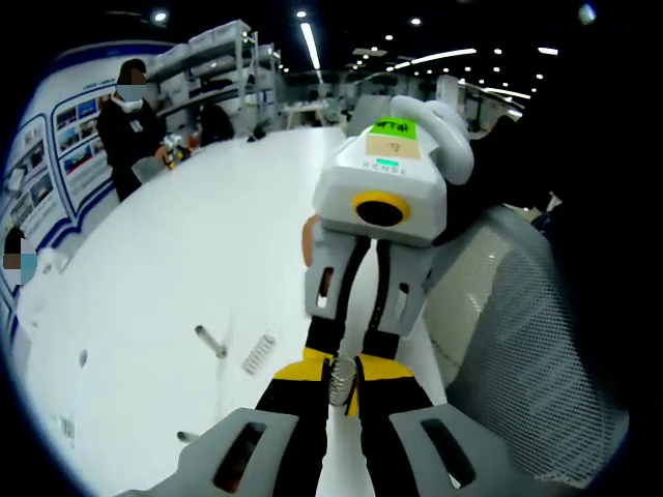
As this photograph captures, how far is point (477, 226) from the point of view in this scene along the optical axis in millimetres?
238

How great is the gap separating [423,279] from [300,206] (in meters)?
0.393

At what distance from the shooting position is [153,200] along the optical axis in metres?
0.616

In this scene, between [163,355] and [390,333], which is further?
[163,355]

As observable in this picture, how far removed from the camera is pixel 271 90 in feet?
7.875

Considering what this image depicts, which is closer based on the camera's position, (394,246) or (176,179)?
(394,246)

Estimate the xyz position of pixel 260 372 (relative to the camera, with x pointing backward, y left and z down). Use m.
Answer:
(-0.210, 0.085, 0.133)

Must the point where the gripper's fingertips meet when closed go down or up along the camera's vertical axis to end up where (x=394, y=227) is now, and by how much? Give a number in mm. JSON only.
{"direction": "up", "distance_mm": 73}

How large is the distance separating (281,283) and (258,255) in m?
0.081

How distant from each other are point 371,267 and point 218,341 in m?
0.244

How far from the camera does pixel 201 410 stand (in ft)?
0.534

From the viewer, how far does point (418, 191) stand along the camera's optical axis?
0.084 m

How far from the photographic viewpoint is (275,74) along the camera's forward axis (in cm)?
225.8

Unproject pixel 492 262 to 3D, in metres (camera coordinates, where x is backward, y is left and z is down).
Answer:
(-0.209, -0.181, 0.011)

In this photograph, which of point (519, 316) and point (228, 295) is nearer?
point (519, 316)

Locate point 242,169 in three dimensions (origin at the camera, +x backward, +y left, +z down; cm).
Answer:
(-73.1, 35.3, -31.7)

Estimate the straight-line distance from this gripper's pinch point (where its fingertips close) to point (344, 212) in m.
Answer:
0.080

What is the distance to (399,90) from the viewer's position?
14.950 feet

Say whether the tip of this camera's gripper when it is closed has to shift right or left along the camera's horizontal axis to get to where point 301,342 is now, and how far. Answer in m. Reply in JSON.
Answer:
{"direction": "left", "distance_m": 0.044}

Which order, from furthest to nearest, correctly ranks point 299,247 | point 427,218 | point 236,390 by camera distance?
point 299,247, point 236,390, point 427,218

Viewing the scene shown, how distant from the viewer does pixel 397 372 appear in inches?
3.29

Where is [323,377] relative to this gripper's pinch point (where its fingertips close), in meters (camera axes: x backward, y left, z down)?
(0.030, 0.009, -0.004)

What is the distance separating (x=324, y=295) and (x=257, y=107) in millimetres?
2776

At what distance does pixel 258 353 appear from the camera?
0.746ft

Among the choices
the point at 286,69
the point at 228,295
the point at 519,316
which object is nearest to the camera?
the point at 519,316

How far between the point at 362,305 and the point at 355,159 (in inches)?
8.71

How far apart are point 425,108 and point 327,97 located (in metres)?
6.128
